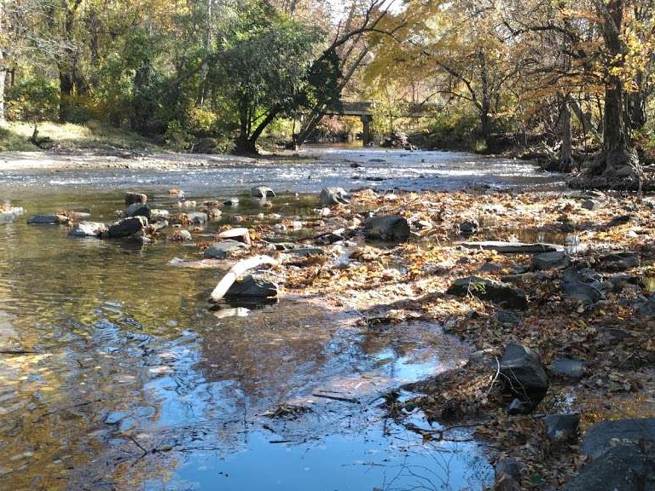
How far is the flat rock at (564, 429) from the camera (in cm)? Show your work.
Edges: (543, 423), (579, 423)
Physical size: about 20.2 cm
Size in pixels = 579 - 543 = 36 px
Focal length: about 680 px
Distance from the camera = focal length * physical size / size in pixels = 680 * 20.2 / 36 = 381.6 cm
